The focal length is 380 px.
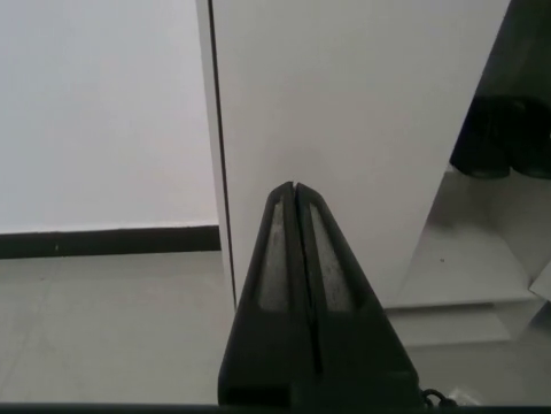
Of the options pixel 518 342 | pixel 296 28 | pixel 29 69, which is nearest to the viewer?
pixel 296 28

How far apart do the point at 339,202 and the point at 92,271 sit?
57.6 cm

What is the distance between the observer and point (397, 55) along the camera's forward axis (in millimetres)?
312

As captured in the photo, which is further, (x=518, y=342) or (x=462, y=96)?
(x=518, y=342)

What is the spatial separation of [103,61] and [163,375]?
19.51 inches

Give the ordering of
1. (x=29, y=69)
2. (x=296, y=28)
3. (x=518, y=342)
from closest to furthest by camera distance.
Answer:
(x=296, y=28) → (x=29, y=69) → (x=518, y=342)

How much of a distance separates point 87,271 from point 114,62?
425 millimetres

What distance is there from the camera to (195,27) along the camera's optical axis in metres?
0.527

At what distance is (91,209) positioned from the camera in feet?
2.355

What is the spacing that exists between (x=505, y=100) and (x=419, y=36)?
330 mm

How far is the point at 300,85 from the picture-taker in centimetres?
31.6

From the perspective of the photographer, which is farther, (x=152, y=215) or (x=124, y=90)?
(x=152, y=215)

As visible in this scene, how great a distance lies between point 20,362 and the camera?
61.2 cm

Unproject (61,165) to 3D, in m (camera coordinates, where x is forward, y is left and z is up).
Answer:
(0.650, 0.377, 0.074)

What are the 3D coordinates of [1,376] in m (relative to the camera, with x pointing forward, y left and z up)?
(0.595, 0.448, -0.277)

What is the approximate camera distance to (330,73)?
0.313m

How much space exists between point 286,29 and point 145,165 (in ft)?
1.482

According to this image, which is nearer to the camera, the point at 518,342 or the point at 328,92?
the point at 328,92

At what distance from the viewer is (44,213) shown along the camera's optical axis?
0.713m

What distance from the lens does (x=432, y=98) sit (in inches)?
13.43

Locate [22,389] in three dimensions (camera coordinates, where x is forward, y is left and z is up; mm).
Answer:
(580, 403, -290)

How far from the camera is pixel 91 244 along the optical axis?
0.762 meters

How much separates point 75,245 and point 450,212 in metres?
0.740
